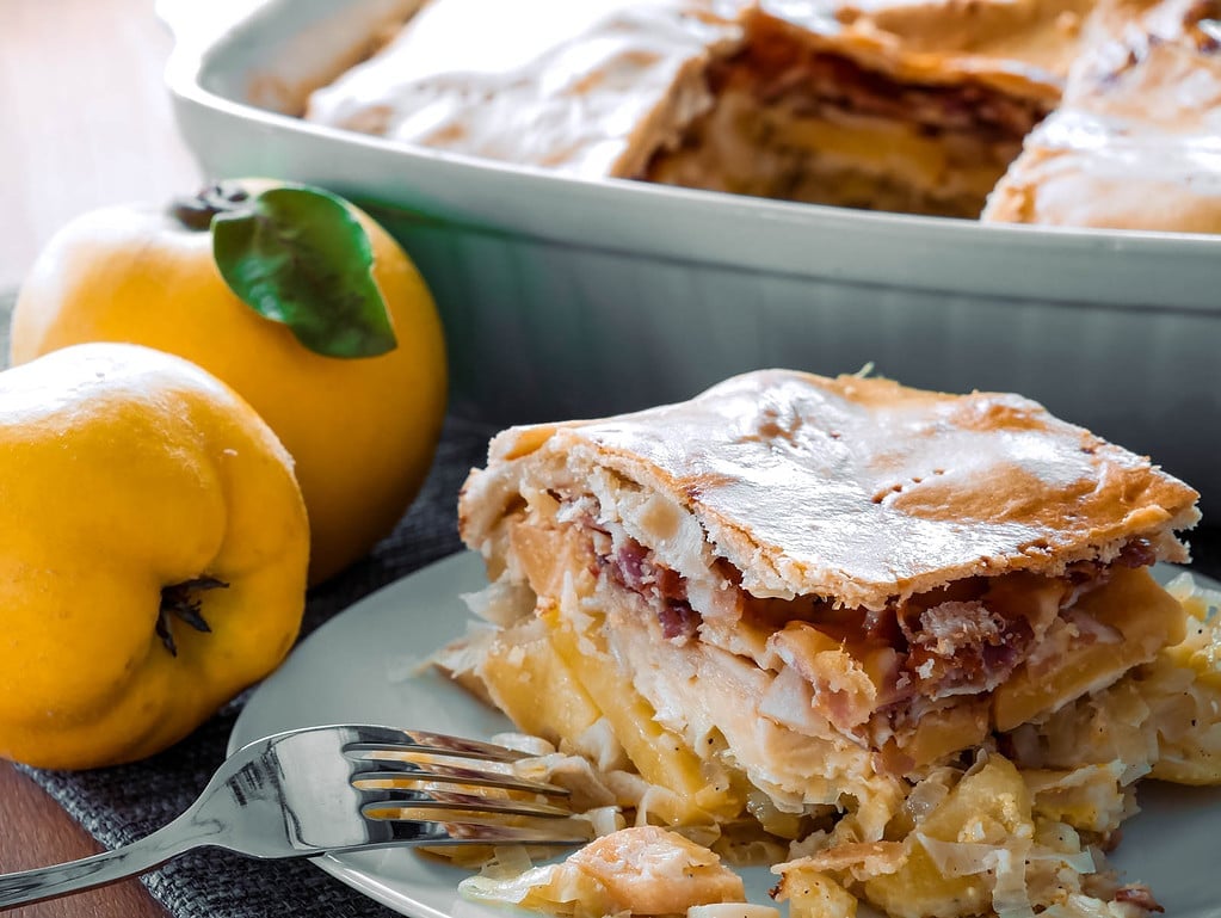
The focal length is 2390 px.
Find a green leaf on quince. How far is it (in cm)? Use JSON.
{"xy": [304, 269], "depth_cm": 49.0}
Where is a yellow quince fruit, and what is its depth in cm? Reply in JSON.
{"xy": [267, 333], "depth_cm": 48.5}
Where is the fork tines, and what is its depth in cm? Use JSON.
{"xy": [458, 794], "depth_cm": 39.8}
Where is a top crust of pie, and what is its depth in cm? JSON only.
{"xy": [856, 480], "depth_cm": 41.0}
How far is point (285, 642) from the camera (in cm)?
44.4
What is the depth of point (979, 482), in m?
0.407
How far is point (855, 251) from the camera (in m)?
0.497
